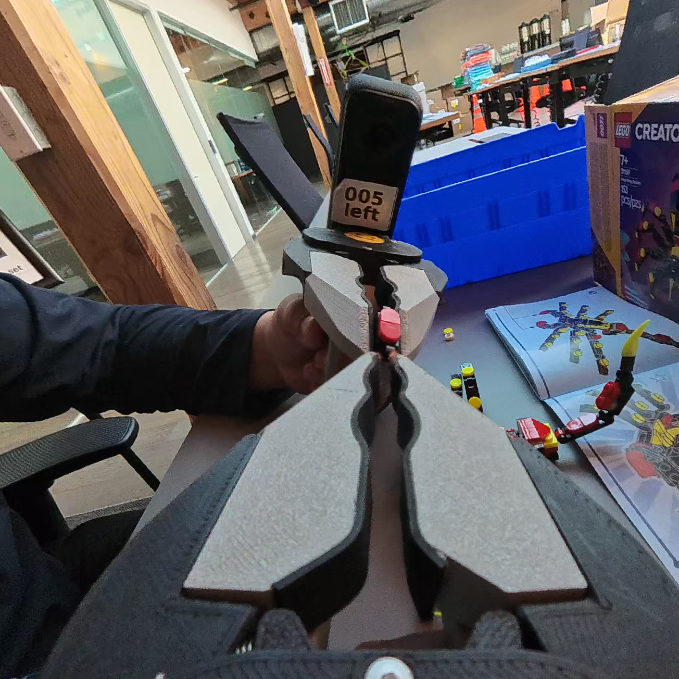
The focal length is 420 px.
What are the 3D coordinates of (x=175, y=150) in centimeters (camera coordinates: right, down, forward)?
(-152.9, -175.2, 460.3)

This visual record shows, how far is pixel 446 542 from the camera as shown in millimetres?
65

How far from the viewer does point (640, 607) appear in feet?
0.17

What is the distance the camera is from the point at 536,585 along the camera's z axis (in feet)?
0.19

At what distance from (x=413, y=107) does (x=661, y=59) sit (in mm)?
1464

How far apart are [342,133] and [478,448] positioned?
0.22 metres

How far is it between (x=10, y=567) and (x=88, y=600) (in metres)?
0.36

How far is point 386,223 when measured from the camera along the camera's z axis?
0.29m

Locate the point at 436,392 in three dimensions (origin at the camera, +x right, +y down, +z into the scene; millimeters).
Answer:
(27, 15, 108)

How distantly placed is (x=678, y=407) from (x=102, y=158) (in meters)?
1.15

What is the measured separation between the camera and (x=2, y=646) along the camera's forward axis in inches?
11.69

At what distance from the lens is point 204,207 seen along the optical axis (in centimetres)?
480.4

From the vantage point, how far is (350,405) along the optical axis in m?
0.10

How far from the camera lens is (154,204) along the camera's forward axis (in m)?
1.19

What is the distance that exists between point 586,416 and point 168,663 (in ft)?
0.71

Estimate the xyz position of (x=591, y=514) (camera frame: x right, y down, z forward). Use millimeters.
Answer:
(47, 32, 68)

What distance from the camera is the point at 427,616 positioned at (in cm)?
15.6
